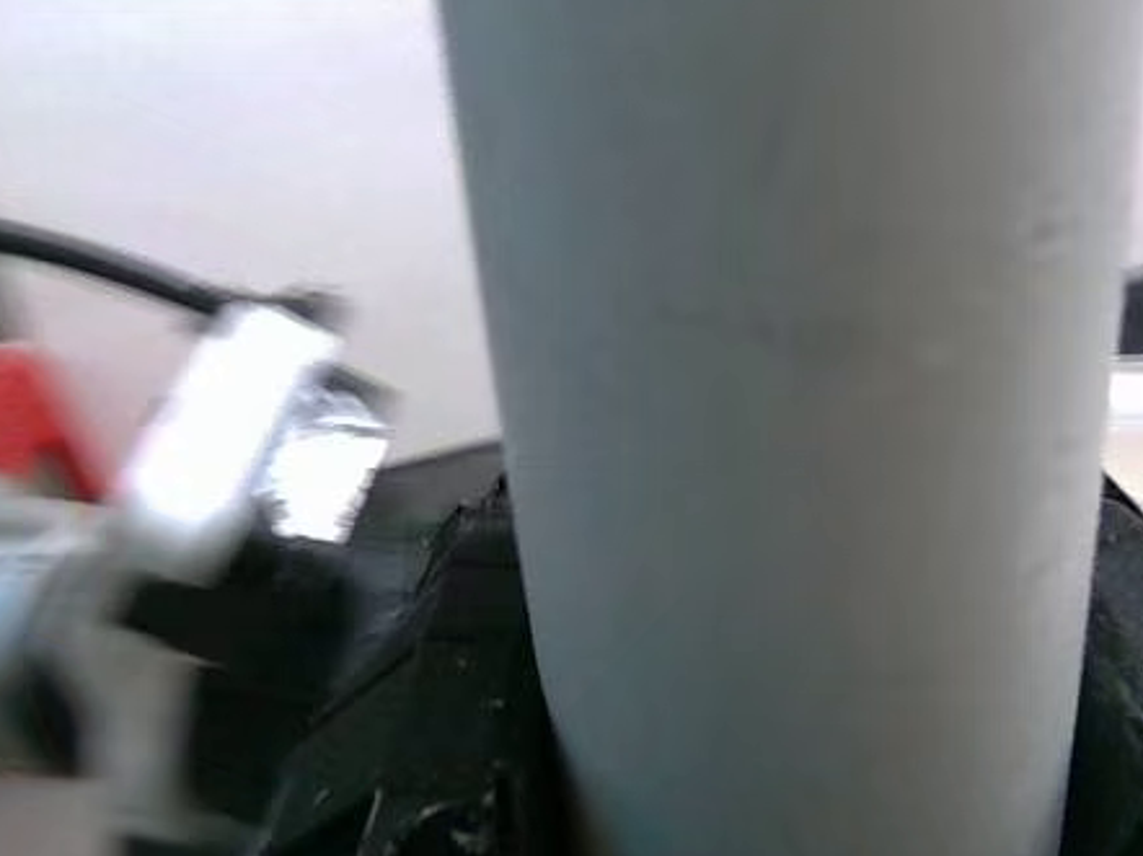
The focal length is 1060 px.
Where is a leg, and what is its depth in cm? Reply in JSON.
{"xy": [790, 280], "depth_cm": 5.2}
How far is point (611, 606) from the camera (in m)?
0.056
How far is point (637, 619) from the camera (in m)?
0.056
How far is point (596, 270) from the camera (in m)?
0.054
